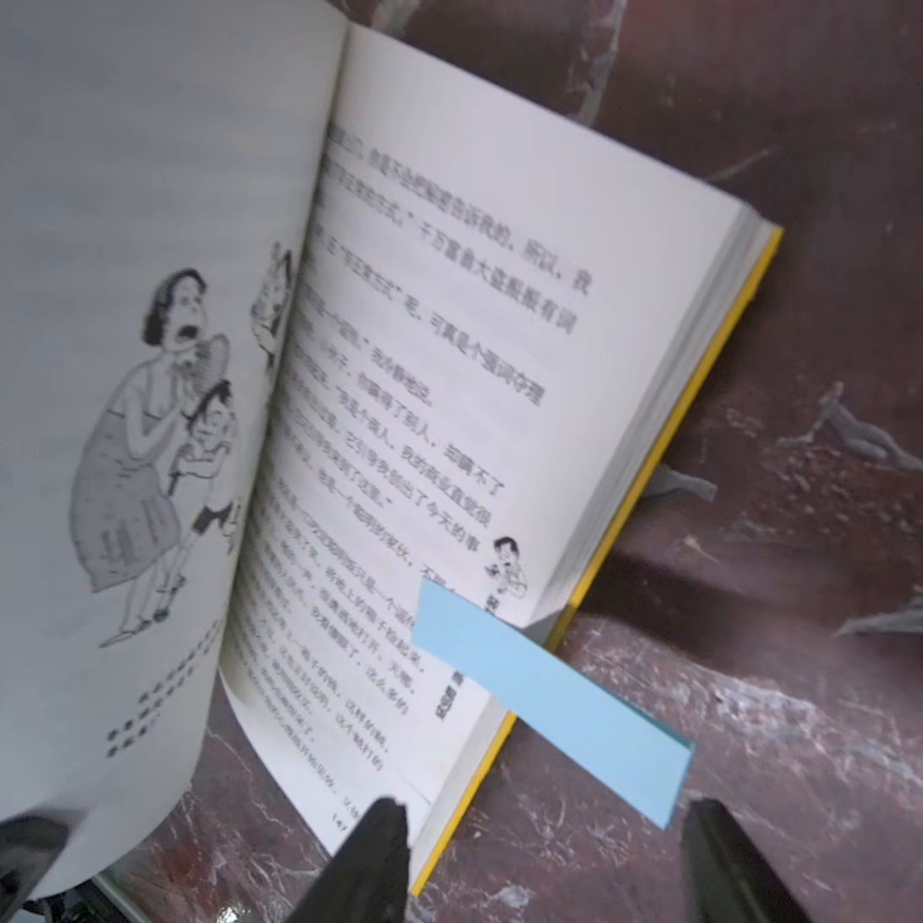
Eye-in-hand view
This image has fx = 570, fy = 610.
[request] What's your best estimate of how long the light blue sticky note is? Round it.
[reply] 0.07 m
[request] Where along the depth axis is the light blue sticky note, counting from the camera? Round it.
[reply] 0.12 m
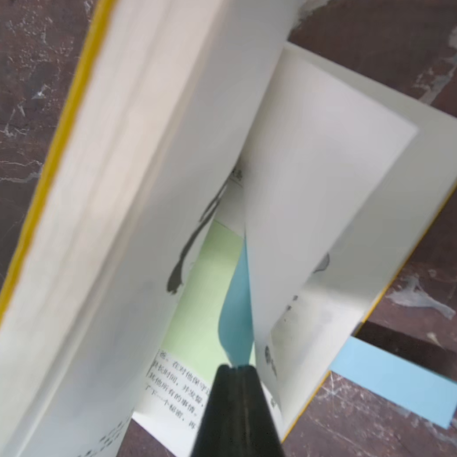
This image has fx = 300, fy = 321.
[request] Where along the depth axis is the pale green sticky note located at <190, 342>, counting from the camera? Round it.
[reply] 0.16 m
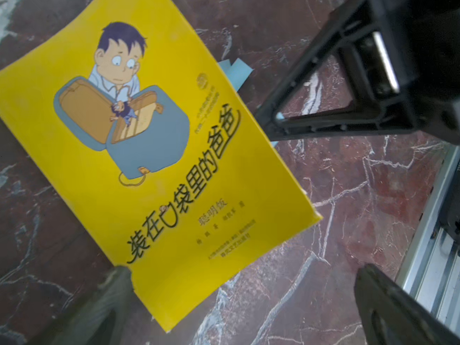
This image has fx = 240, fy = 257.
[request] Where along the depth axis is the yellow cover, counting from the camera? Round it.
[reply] 0.17 m
